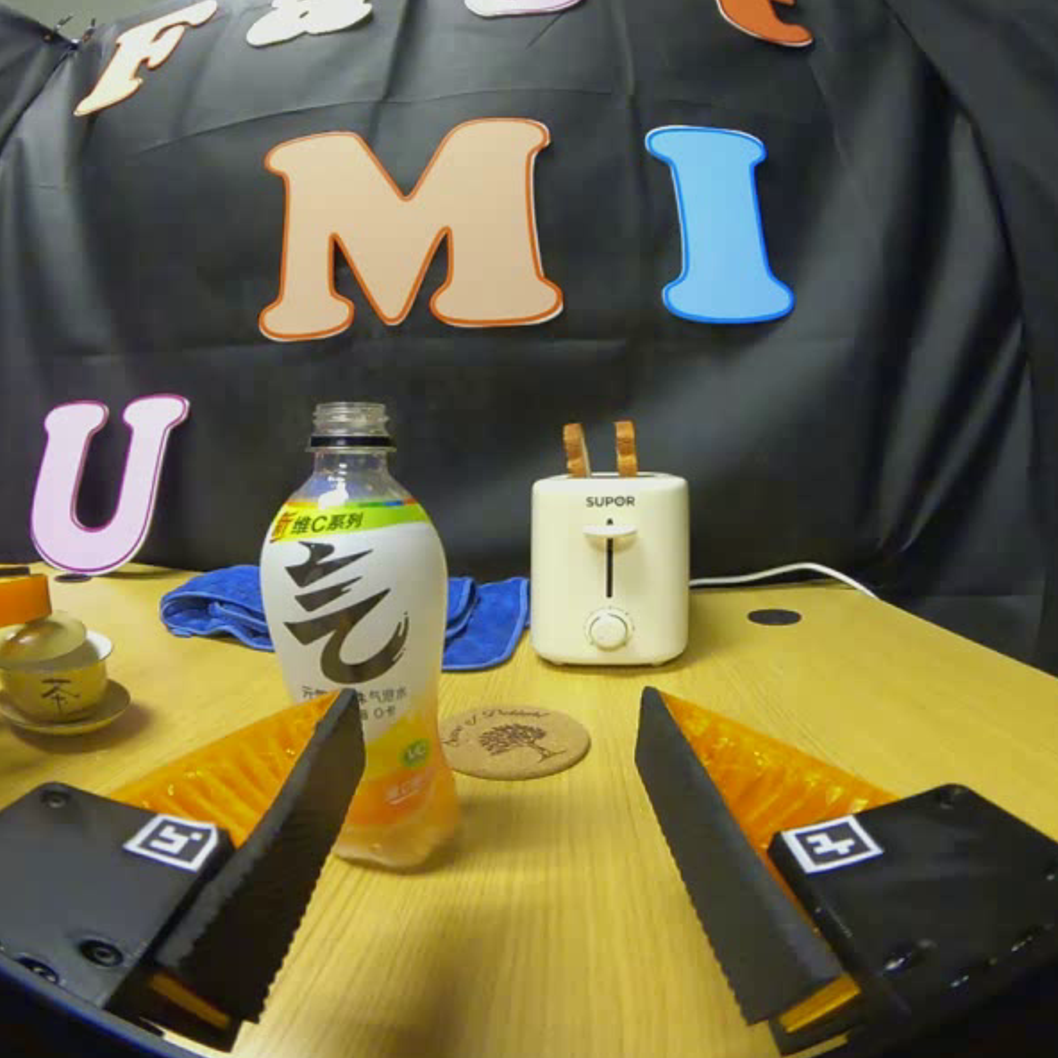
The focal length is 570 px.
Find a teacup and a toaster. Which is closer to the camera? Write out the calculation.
Teacup: at (49, 672), depth ≈ 24.1 cm
Toaster: at (606, 569), depth ≈ 45.4 cm
Compare the depths: 24.1 < 45.4
Closer: teacup
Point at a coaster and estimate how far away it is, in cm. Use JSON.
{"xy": [515, 738], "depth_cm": 32.4}
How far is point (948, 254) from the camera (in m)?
0.674
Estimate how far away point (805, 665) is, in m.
0.417
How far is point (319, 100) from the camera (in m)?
0.741
